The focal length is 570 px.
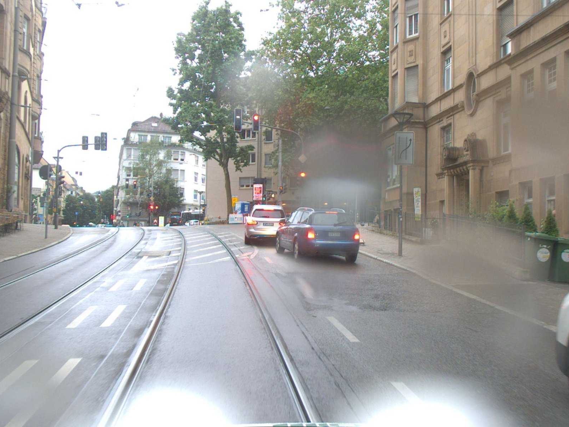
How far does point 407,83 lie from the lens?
28.7 metres

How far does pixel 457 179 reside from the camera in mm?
23900

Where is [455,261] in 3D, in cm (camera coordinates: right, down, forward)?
(487, 131, 1635)

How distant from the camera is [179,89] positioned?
62420mm

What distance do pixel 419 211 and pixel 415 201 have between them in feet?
2.35

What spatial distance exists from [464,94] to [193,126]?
39271 millimetres

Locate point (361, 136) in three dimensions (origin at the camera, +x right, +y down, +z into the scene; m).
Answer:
(7.36, -6.97, 54.45)

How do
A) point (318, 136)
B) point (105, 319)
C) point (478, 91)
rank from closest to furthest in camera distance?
point (105, 319) < point (478, 91) < point (318, 136)

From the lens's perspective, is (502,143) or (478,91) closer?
(502,143)

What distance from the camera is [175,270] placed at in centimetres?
1307

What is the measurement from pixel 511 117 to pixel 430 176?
287 inches

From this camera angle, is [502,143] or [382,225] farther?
[382,225]

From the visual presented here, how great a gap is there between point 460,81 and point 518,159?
7497 mm

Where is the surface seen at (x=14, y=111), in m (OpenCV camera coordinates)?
(-13.32, -4.79, 28.35)

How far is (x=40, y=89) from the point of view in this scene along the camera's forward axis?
44074 millimetres

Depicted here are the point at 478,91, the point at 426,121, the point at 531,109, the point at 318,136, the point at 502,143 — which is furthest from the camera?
the point at 318,136

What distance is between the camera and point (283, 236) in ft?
58.8

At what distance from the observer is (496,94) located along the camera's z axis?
21.2 metres

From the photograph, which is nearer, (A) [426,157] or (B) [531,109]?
(B) [531,109]

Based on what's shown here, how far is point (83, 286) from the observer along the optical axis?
34.6ft

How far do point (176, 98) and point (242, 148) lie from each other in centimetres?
941

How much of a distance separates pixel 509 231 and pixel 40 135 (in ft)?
140

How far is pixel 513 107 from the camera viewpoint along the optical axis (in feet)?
59.1
